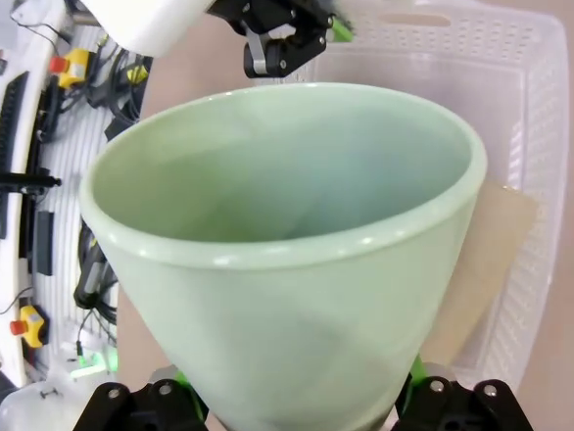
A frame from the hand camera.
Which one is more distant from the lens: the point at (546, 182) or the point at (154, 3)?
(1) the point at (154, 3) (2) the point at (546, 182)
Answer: 2
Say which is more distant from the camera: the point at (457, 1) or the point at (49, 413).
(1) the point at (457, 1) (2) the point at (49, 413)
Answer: 2
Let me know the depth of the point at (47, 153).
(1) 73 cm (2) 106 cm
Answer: 1
